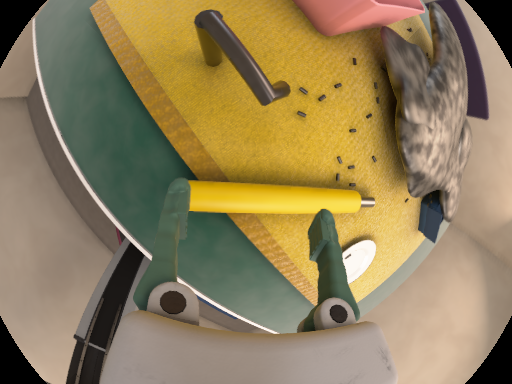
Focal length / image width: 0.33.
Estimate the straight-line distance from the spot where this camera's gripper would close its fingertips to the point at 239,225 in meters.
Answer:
0.112

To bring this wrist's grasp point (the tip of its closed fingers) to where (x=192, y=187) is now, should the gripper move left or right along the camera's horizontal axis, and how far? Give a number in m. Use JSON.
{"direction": "left", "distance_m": 0.068}

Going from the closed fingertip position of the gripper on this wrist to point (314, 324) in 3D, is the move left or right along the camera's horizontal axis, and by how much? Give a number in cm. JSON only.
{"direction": "right", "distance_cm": 2.6}

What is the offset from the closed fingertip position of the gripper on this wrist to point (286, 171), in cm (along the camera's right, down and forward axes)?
(4.2, -4.1, 8.9)

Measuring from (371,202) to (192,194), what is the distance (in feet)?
0.895

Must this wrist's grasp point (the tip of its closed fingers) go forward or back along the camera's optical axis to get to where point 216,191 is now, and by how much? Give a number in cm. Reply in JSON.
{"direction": "forward", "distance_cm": 4.8}

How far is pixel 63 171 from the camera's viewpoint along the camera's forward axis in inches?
27.58

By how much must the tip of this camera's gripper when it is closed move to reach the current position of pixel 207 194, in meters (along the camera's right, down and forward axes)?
(-0.050, -0.011, 0.044)

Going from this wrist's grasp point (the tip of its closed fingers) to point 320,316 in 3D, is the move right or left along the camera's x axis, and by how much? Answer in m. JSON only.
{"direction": "right", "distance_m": 0.027}

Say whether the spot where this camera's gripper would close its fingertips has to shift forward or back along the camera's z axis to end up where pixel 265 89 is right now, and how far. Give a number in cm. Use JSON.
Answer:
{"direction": "back", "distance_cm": 3.5}

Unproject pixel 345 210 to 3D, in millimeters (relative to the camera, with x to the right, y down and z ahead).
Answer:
(130, 27, 225)

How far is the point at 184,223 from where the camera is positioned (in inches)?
3.70

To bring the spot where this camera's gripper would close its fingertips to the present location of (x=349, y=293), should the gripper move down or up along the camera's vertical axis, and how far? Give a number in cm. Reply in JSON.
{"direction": "down", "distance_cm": 3.6}

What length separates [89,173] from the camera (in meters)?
0.178

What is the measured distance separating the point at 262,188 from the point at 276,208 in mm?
29

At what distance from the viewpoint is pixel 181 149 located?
0.619 ft

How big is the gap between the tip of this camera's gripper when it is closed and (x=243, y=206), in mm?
57

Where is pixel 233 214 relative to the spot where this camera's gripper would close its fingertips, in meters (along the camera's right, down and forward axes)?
(-0.029, 0.017, 0.096)

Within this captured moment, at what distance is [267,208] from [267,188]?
0.92 inches

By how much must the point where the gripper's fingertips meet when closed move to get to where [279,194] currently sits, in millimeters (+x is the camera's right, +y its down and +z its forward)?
(29, -11, 63)
